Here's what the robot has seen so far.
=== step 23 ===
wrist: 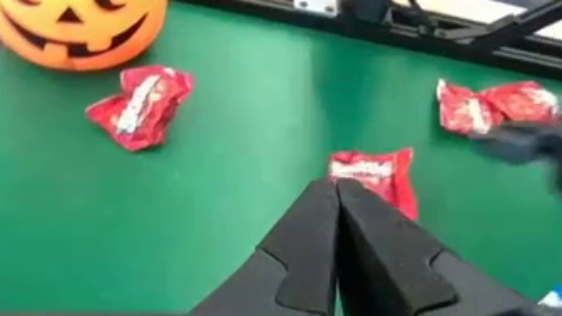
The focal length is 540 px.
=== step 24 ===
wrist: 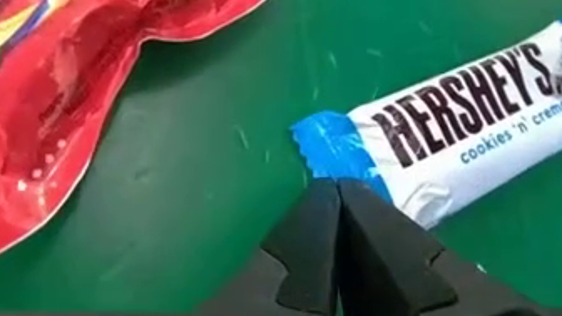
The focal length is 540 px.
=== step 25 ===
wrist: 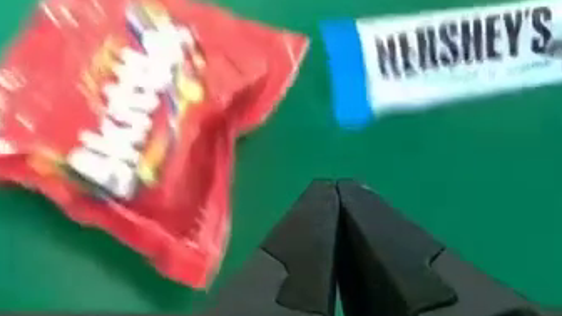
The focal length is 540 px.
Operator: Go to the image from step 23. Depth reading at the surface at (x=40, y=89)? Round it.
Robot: Around 18 inches
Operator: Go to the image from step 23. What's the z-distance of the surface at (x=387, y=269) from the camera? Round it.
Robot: Around 3 inches
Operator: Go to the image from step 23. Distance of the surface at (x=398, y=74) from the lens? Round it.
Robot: Around 23 inches
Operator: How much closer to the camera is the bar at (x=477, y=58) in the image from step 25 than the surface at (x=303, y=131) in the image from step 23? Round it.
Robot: 13 inches
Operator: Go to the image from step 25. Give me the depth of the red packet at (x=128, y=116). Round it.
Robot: Around 5 inches
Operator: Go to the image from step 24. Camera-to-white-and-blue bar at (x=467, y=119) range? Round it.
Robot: Around 5 inches
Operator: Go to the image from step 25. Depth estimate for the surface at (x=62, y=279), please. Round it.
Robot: Around 5 inches
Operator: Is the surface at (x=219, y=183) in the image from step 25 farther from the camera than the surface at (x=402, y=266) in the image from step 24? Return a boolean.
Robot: True
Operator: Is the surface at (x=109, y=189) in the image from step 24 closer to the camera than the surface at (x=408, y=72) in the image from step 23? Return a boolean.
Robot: True
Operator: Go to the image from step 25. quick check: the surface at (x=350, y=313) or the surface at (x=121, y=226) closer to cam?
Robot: The surface at (x=350, y=313)
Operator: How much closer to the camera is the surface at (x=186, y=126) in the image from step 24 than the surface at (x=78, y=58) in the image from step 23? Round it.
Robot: 14 inches
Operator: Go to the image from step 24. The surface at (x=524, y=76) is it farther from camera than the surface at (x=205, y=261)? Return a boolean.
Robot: True
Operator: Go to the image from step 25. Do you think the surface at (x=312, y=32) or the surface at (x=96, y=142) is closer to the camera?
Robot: The surface at (x=96, y=142)
